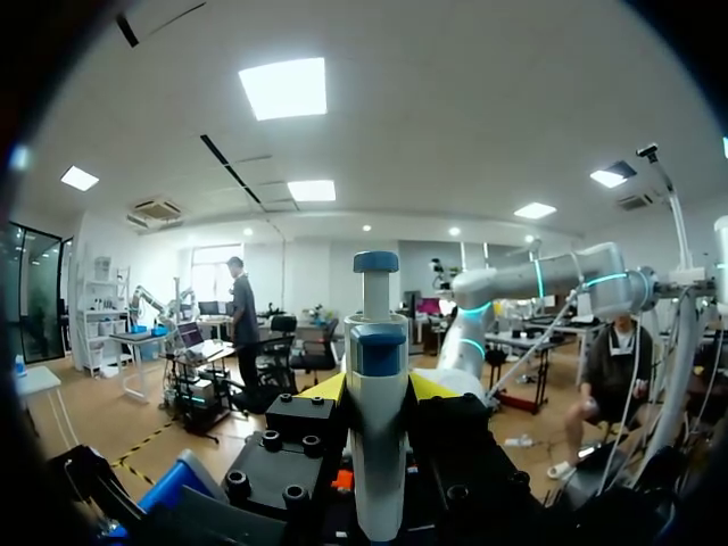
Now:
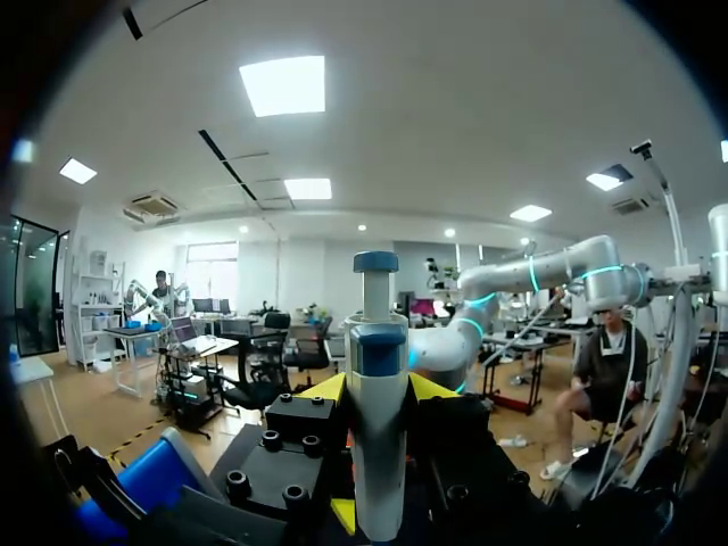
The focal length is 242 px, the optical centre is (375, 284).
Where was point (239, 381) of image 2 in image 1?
[246, 385]
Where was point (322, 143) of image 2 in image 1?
[324, 146]
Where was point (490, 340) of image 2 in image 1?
[496, 339]
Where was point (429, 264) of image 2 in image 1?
[434, 265]
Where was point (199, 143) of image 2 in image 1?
[201, 148]
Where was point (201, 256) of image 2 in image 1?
[206, 259]
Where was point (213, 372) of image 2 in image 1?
[220, 376]
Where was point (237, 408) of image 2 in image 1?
[245, 412]
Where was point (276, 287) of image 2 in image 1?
[282, 288]
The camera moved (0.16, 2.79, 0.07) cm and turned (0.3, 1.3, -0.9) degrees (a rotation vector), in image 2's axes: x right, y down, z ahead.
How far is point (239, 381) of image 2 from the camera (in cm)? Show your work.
Match in image 1: (246, 385)
Lens distortion: too large to triangulate
Depth by eye ≈ 132.3 cm
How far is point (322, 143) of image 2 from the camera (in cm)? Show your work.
Match in image 1: (324, 146)
Lens distortion: too large to triangulate
Depth by eye ≈ 202.4 cm
